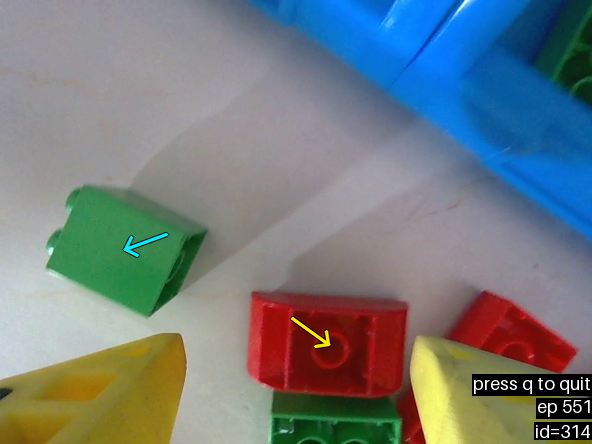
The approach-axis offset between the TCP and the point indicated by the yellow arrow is 3.4 cm.
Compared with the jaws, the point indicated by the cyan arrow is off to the left.
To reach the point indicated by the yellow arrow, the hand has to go right.
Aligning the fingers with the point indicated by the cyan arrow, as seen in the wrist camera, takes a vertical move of 1.0 cm up.
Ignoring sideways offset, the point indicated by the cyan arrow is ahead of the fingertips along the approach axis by 3.4 cm.
